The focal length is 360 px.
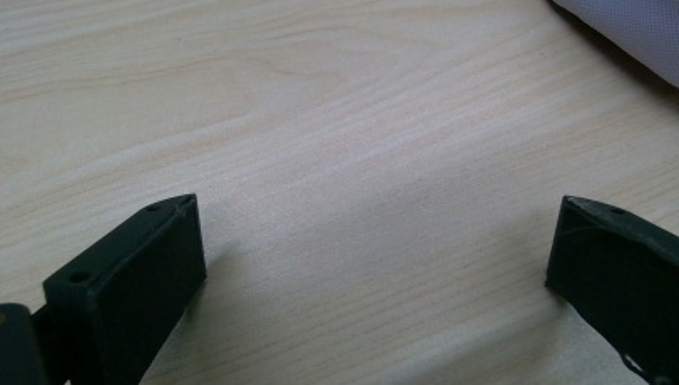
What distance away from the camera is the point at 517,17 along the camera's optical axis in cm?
15.2

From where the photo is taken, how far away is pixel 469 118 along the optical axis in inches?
4.99

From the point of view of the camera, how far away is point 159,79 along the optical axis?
0.443 feet

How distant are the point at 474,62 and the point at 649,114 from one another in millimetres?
64

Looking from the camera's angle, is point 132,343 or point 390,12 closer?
point 132,343

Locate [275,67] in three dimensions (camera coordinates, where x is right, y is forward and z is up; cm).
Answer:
(-2.4, 13.8, 4.8)

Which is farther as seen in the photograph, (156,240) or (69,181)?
(69,181)

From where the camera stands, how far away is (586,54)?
0.142 meters

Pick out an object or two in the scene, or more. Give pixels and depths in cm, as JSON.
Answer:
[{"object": "case", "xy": [641, 24], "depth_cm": 12.5}]

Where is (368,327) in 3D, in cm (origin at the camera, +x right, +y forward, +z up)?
(0.8, 9.5, -3.5)

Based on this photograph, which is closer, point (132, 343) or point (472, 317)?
point (132, 343)

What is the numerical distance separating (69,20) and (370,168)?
0.142 m

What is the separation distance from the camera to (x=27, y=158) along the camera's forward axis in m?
0.119

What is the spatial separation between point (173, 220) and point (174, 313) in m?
0.020

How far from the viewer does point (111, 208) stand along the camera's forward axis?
4.37 inches

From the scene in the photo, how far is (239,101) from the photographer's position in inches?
5.12

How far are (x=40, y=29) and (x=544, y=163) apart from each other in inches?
7.88

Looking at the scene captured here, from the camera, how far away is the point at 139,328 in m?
0.065
